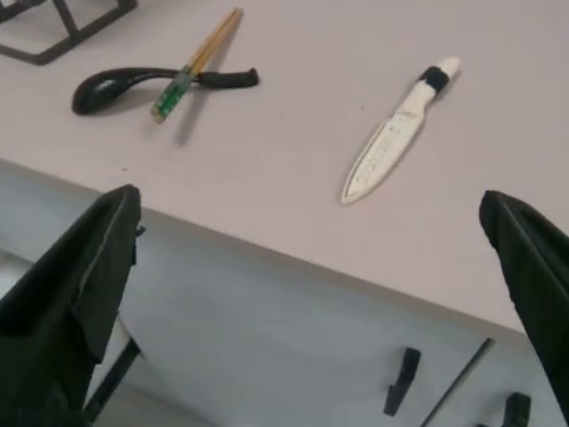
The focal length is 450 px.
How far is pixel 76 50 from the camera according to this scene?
46.2cm

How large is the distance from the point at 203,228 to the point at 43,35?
319mm

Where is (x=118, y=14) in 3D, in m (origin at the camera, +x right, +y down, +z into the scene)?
(-0.188, -0.226, 0.509)

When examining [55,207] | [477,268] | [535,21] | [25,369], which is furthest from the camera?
[535,21]

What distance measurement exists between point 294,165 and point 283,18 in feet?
0.825

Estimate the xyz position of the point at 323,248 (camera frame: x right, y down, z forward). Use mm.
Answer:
(26, 23, 305)

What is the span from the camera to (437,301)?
0.942 ft

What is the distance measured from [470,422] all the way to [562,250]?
37.9 centimetres

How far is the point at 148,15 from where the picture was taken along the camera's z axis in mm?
517

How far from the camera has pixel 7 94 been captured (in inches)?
15.90

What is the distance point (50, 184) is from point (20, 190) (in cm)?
9.3

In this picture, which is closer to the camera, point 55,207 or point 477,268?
point 477,268

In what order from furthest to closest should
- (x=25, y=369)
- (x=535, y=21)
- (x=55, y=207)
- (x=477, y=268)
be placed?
(x=535, y=21) → (x=55, y=207) → (x=477, y=268) → (x=25, y=369)

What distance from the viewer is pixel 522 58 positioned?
19.55 inches

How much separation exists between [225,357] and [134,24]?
0.405 metres

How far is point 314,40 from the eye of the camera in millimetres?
500

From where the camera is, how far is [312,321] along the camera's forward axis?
0.385 m

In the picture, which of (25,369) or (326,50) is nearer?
(25,369)

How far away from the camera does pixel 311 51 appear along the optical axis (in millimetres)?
483

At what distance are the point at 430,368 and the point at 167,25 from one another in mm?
439

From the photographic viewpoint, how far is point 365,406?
49.4cm

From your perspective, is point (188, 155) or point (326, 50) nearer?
point (188, 155)

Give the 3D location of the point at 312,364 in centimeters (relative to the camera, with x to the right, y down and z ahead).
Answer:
(2.9, 15.4, 46.4)
